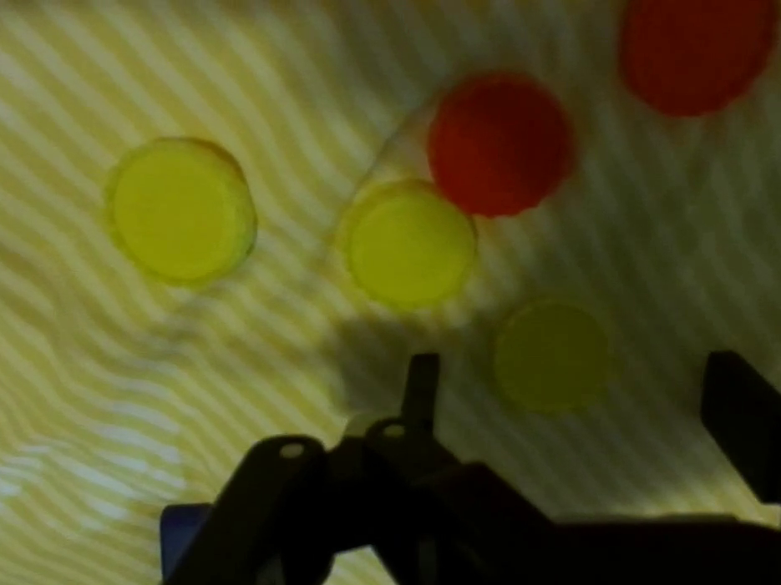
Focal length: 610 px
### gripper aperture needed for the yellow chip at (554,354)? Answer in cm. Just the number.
3.2

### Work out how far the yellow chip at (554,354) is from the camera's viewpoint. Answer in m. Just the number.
0.158

